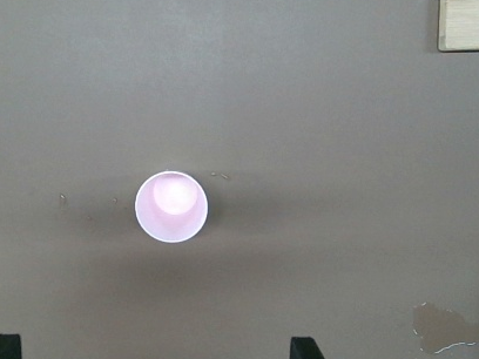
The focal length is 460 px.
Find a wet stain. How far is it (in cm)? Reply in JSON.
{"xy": [443, 329], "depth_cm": 58.2}
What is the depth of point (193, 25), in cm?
52.8
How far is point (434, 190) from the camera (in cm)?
55.5
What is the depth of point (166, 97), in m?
0.541
